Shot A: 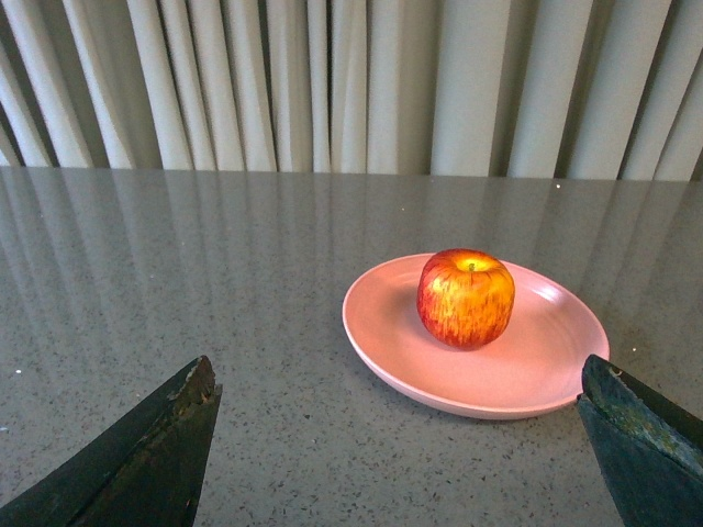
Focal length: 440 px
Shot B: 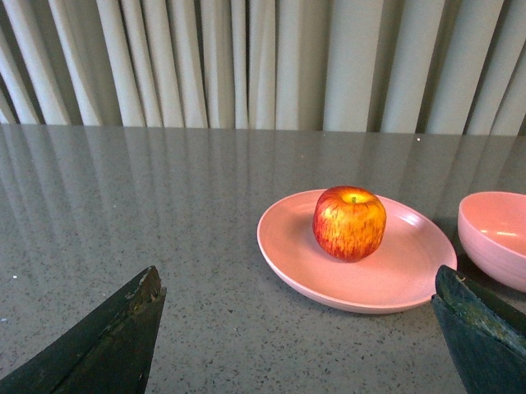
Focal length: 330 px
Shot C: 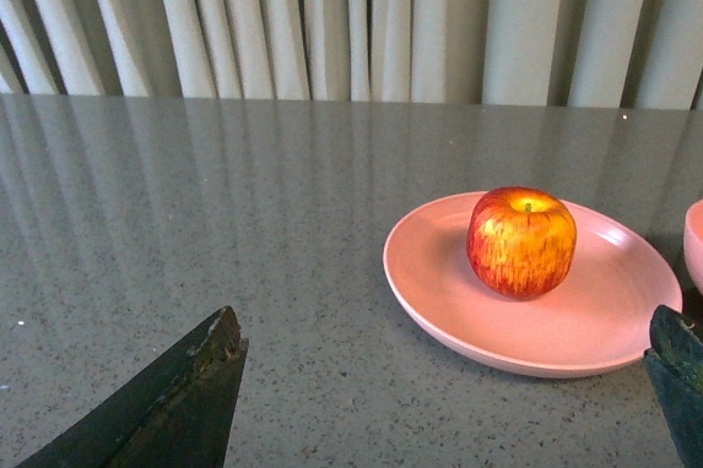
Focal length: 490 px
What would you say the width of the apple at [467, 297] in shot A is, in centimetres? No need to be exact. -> about 7 centimeters
